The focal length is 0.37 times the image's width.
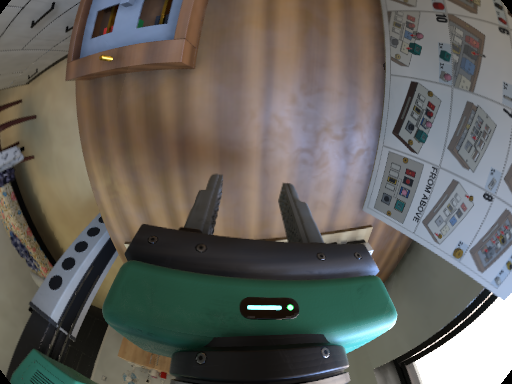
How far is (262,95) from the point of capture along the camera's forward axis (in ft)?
0.640

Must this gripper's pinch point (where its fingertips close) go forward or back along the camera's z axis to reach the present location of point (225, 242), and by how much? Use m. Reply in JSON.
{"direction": "back", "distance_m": 0.091}

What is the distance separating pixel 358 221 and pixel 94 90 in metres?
0.464

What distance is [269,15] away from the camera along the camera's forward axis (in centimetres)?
14.7

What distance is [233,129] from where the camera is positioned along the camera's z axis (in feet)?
0.697

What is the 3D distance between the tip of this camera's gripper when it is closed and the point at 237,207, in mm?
104

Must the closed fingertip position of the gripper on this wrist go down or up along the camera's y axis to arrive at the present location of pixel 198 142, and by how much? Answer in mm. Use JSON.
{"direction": "up", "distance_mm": 57}

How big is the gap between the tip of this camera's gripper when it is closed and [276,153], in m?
0.083

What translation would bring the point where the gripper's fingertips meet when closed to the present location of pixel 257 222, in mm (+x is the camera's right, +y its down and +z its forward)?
(6, 48, 112)

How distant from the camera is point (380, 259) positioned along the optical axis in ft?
1.143

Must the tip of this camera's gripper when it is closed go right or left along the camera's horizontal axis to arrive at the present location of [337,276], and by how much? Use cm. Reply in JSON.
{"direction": "right", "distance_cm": 3.7}

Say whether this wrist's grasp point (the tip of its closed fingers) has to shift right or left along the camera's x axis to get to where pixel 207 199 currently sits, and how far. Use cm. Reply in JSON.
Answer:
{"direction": "left", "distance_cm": 2.8}

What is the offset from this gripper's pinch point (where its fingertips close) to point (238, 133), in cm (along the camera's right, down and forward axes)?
(-1.7, -6.6, 5.0)

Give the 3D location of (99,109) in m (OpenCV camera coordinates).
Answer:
(-0.220, -0.116, 0.181)

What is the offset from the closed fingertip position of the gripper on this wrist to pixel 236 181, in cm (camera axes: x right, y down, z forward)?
(-2.2, -1.1, 7.9)

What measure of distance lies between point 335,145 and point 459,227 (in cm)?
20.7

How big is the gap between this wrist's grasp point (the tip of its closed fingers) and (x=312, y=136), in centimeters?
11.3

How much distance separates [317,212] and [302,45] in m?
0.231

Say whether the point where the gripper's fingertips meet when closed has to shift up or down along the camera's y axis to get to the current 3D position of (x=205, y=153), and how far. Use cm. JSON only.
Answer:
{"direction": "up", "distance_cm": 4.5}

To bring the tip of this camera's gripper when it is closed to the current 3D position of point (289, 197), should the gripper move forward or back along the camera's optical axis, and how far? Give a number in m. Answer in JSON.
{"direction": "back", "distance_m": 0.023}
